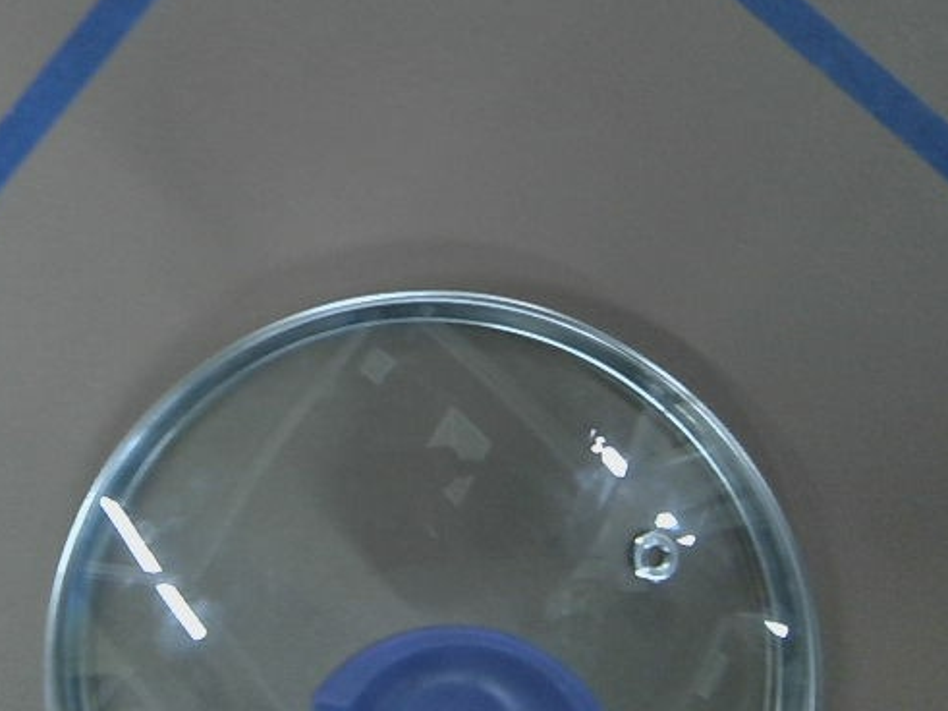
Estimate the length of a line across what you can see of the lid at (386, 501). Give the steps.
True span ≈ 16.0 cm
Endpoints: (85, 501), (773, 501)
Apparent span = 773 − 85 = 688 px
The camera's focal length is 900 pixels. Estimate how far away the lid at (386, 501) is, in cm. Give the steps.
Distance from the camera = focal length × true span ÷ apparent span = 900 × 16.0 ÷ 688 = 20.9 cm
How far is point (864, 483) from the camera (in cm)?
20.8
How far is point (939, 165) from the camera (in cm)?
20.5
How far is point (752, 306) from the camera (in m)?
0.21
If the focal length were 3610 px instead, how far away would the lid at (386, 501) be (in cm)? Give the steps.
Distance from the camera = focal length × true span ÷ apparent span = 3610 × 16.0 ÷ 688 = 84.0 cm
